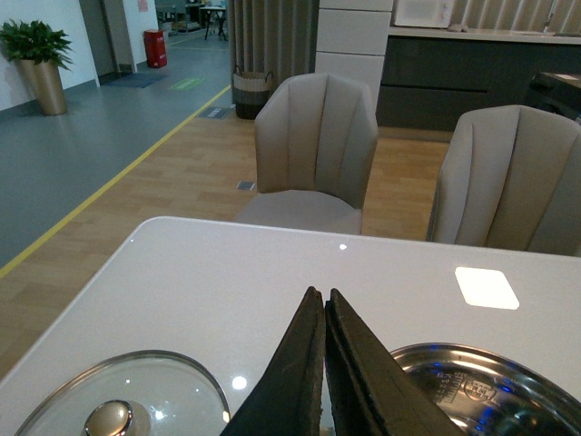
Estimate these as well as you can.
[request] The surface at <487, 372> — depth?
[reply] 345 millimetres
[request] depth of the surface at <172, 393>
[reply] 457 millimetres
[request] How far does the camera sit from the surface at <534, 120>?
[reply] 1022 millimetres
[request] Depth reading at the surface at <215, 336>?
[reply] 540 millimetres
